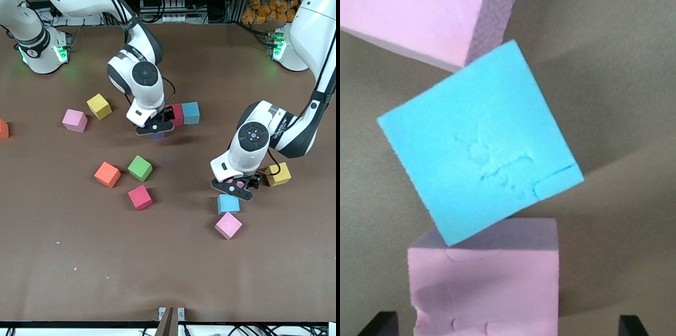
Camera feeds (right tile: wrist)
how far to strafe and how far to raise or lower to aim at the pink block near <488, 310>
(Unit: centimeters) left by 0.8, up by 1.4
If I'm looking through this camera, how far away is the pink block near <488, 310>? (Unit: centimeters) Number only. 15.6
